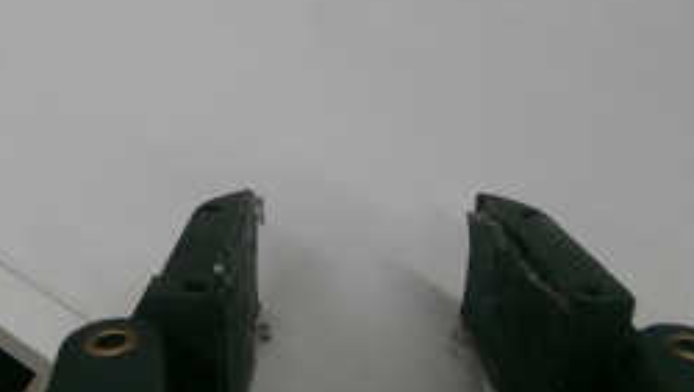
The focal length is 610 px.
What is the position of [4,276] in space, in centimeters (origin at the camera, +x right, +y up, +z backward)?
(-6.3, -1.5, -10.7)

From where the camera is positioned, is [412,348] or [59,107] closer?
[412,348]

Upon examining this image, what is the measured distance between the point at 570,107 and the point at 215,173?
91mm

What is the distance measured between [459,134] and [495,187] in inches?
0.69

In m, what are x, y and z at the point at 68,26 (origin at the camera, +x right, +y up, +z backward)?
(-0.076, 0.046, -0.162)

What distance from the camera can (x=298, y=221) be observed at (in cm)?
12.8

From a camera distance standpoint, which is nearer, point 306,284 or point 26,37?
point 306,284

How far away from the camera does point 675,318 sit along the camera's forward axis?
0.119 meters

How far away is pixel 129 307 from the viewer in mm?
111

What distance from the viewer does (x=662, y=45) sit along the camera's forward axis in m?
0.179

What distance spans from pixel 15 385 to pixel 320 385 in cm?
14.0

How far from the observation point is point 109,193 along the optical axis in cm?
12.7

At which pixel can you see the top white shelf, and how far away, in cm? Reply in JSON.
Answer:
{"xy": [351, 59], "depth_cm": 16.4}

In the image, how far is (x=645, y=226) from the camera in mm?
134

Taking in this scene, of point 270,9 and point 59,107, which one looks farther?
point 270,9

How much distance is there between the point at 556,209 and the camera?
13.5 cm

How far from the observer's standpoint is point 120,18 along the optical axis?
0.546 ft

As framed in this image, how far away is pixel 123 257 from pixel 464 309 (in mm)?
67
